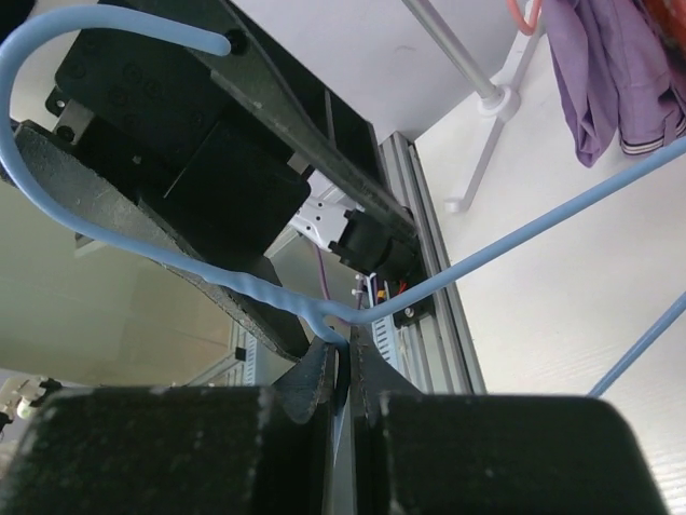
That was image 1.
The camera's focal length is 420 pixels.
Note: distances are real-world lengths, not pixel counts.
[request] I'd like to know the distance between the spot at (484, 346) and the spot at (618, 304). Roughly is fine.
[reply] 16 centimetres
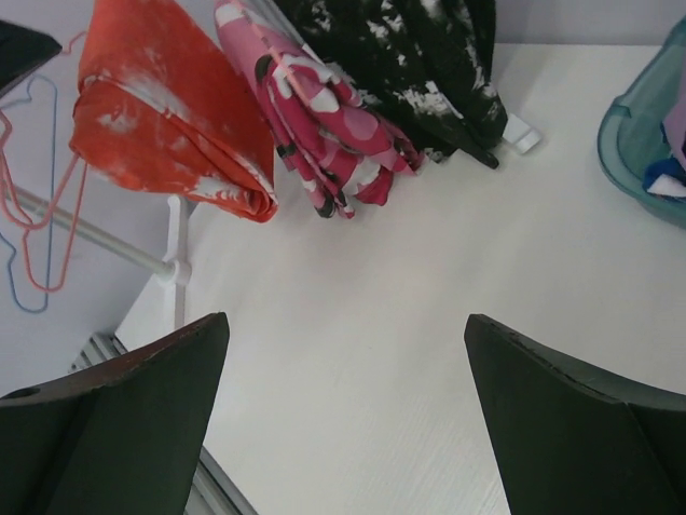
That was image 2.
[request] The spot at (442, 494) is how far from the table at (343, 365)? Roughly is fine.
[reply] 18 centimetres
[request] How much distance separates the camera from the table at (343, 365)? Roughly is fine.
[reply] 52 centimetres
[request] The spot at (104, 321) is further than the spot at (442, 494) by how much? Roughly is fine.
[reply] 44 centimetres
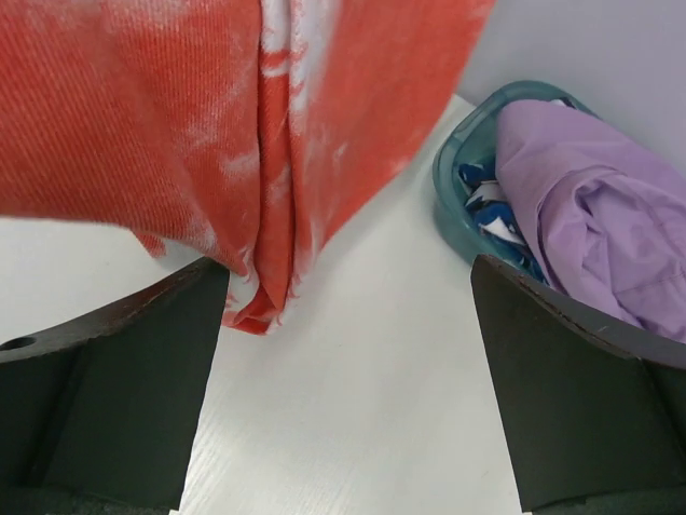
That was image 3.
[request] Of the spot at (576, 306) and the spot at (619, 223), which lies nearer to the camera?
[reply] the spot at (576, 306)
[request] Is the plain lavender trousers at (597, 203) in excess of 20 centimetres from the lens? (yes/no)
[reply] yes
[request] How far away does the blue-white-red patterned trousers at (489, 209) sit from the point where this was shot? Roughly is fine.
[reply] 29 centimetres
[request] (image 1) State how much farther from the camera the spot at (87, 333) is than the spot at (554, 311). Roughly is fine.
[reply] 85 centimetres
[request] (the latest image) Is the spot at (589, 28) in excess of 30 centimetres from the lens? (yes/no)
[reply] yes
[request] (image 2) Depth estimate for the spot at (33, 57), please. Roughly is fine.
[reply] 32 centimetres
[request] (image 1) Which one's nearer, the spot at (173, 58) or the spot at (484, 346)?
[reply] the spot at (173, 58)
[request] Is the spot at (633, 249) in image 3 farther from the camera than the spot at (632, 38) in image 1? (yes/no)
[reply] no
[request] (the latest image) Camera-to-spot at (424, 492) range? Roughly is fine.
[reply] 32 centimetres
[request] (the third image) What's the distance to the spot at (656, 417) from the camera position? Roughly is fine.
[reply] 6 centimetres
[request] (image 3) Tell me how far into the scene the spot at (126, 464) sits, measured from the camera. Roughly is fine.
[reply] 9 centimetres
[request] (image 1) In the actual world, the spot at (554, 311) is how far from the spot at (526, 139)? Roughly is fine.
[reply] 26 centimetres
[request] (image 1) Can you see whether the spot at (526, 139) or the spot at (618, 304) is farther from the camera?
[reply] the spot at (526, 139)
